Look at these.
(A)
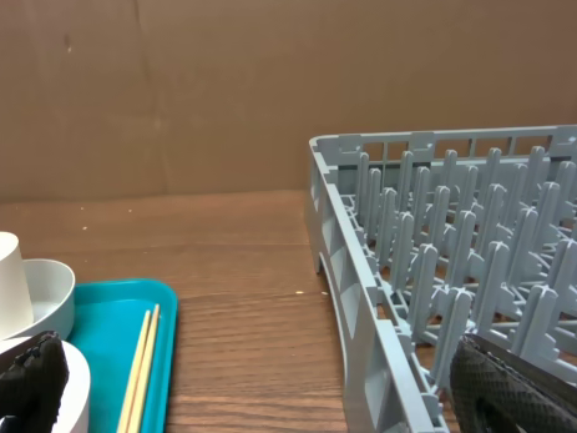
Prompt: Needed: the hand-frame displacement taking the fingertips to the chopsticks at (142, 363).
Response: left 0.091 metres / down 0.173 metres / forward 0.165 metres

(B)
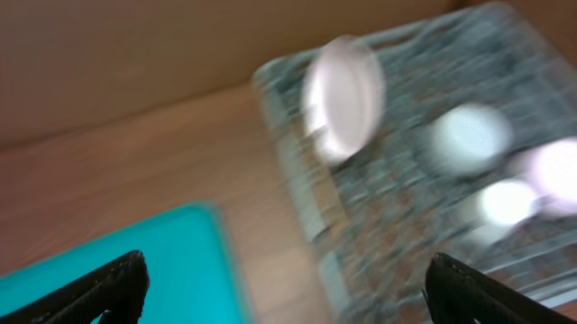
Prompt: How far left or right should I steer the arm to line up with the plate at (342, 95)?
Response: right 0.088 metres

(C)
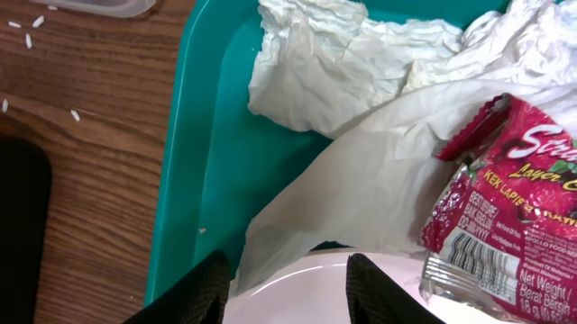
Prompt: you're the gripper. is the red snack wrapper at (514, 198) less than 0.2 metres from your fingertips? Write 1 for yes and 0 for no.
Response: 1

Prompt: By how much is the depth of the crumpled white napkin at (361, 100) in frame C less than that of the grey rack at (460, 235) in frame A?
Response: 0.233 metres

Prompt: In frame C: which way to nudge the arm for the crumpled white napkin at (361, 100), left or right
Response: right

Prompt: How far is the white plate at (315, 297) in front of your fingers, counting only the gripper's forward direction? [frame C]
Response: 0.021 metres

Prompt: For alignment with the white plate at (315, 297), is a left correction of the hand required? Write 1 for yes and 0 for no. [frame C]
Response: 0

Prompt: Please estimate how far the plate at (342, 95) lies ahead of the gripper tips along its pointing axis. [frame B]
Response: 0.397 metres

